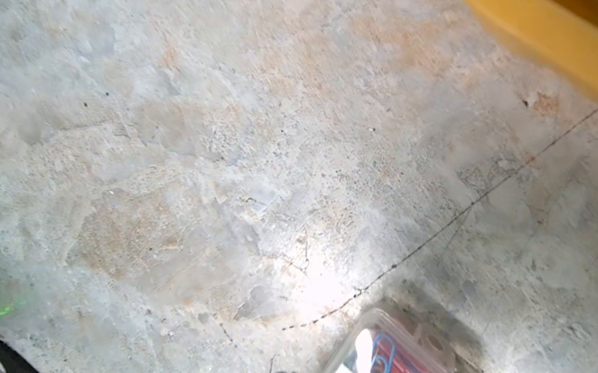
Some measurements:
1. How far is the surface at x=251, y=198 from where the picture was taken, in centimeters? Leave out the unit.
16.8
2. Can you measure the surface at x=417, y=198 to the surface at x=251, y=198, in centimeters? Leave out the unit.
6.8
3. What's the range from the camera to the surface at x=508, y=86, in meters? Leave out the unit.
0.129
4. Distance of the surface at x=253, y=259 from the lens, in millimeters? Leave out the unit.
170
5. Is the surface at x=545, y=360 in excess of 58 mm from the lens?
yes
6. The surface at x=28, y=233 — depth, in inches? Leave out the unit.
8.4
